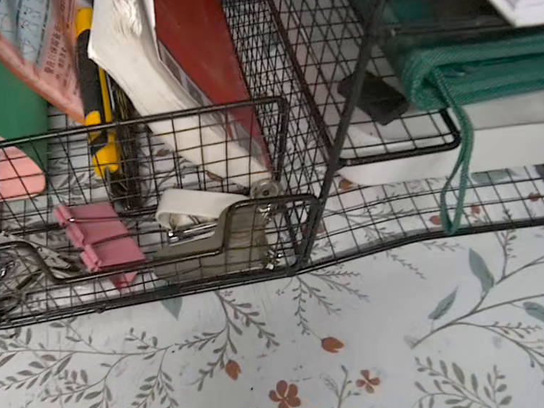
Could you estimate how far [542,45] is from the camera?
24.9cm

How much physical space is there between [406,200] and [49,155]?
0.810 feet

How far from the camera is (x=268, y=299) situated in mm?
289

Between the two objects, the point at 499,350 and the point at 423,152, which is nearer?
the point at 423,152

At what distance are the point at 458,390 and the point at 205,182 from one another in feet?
0.639

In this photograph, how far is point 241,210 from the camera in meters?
0.271

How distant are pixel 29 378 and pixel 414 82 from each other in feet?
0.793

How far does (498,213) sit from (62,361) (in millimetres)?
292

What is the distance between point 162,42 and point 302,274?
144mm

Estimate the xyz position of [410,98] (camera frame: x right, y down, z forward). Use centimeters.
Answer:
(6.3, -4.4, 24.4)

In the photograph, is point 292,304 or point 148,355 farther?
point 292,304

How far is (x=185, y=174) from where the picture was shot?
1.098 feet

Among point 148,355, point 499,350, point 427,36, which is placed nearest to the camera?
point 427,36

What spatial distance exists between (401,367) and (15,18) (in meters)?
0.310

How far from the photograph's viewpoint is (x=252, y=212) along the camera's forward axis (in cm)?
27.1

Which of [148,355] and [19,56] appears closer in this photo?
[148,355]

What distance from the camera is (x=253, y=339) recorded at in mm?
273

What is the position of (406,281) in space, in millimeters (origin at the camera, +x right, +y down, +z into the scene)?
(82, 47, 305)

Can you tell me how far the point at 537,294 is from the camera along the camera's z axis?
1.014ft

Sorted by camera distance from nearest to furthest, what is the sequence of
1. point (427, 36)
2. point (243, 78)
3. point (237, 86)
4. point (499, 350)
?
point (427, 36), point (499, 350), point (237, 86), point (243, 78)

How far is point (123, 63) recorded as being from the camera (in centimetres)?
22.8

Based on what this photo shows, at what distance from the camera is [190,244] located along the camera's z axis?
0.268 meters

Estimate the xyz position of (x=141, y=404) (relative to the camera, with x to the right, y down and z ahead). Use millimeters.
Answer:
(-71, 101, 245)
